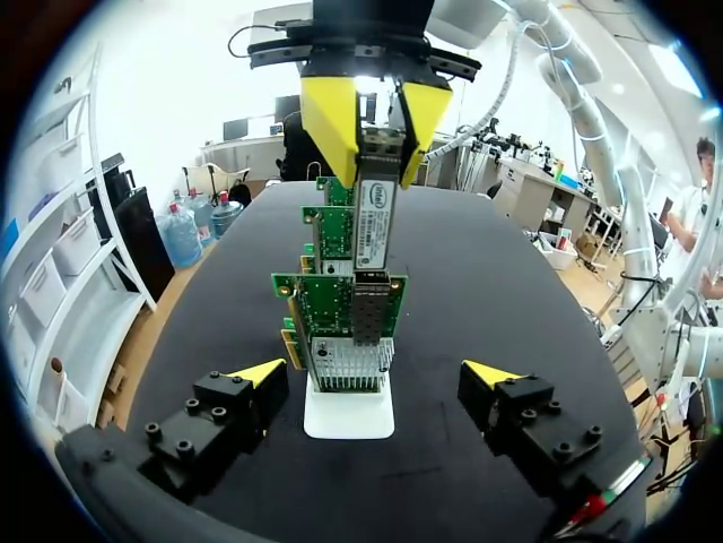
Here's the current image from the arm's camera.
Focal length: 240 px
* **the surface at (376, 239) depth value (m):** 0.10
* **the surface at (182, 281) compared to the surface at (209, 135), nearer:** surface at (182, 281)
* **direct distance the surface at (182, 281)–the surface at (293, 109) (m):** 2.10
